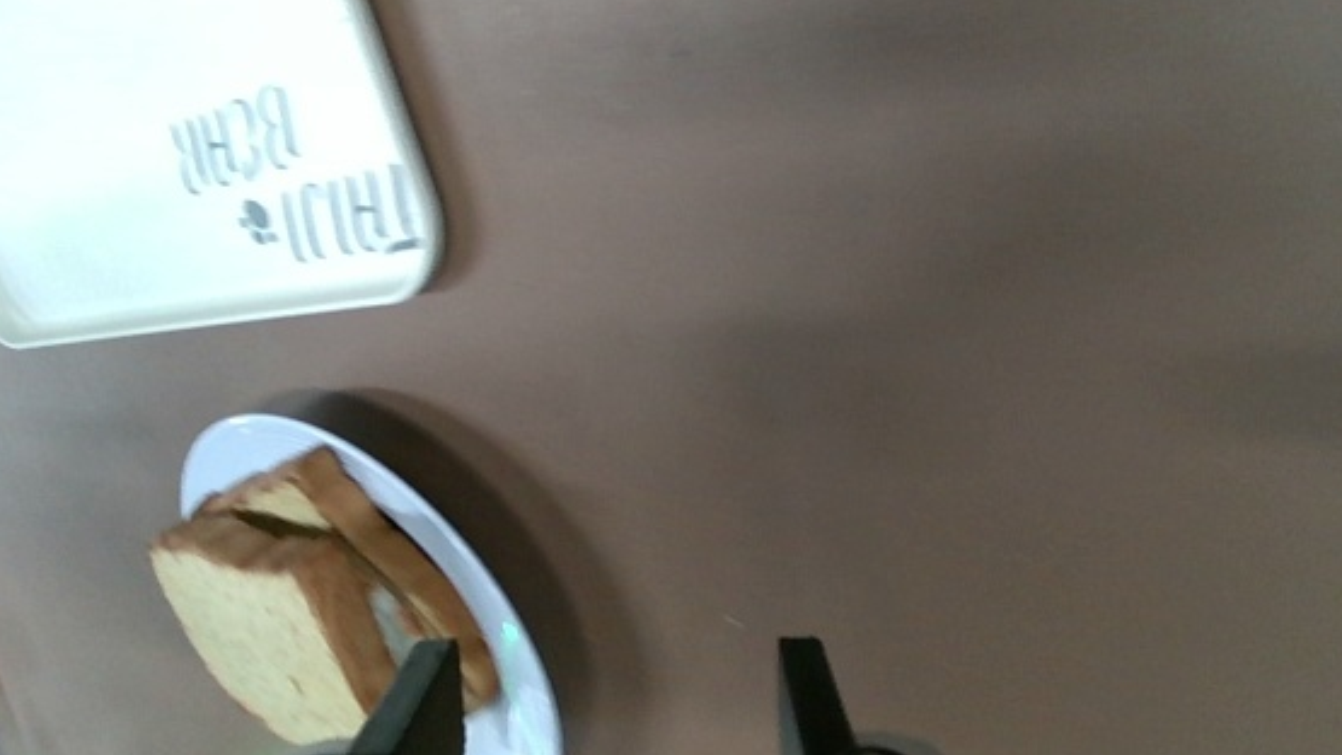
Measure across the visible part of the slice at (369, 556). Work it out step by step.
Real span ≈ 11.1 cm
Endpoints: (259, 475), (485, 642)
Span in pixels = √((485 - 259)² + (642 - 475)²) = 281 px
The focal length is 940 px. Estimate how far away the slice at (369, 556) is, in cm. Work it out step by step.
Depth = focal length · real span / span in pixels = 940 · 11.1 / 281 = 37.1 cm
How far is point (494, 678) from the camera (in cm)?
38.1
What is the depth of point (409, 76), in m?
0.309
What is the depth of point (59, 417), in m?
0.551
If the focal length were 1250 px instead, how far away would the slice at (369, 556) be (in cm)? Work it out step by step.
Depth = focal length · real span / span in pixels = 1250 · 11.1 / 281 = 49.4 cm
